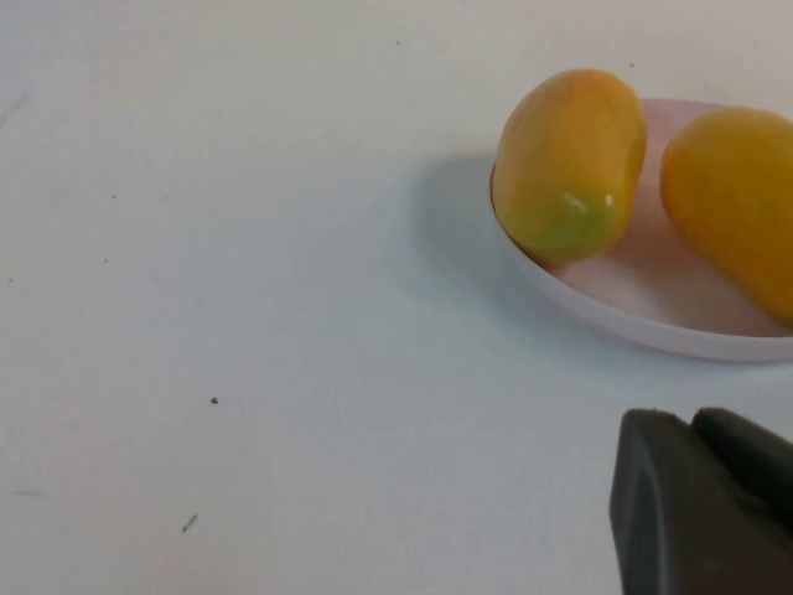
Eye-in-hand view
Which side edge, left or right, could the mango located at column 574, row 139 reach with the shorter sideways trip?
right
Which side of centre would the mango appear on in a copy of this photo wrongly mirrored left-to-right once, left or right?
left
